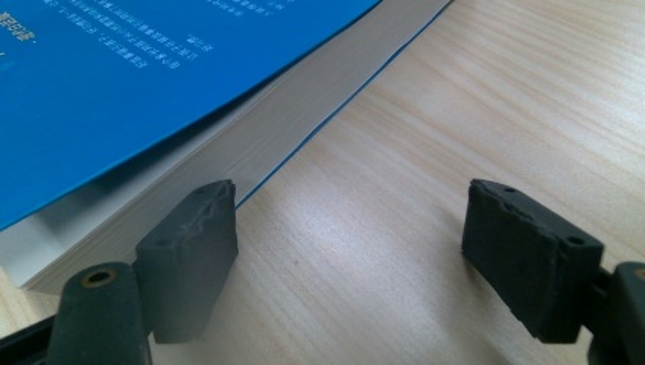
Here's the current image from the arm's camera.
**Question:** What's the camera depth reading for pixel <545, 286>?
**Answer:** I'd estimate 6.5 cm.

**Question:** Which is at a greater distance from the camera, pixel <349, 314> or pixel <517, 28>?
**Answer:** Probably pixel <517, 28>.

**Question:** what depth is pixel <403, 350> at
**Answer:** About 9.1 cm.

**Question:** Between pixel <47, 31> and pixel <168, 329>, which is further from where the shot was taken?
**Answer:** That's pixel <47, 31>.

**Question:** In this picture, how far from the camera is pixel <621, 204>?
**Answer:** Depth: 11.2 cm.

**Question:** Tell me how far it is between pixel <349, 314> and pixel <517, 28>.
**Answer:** approx 15.4 cm

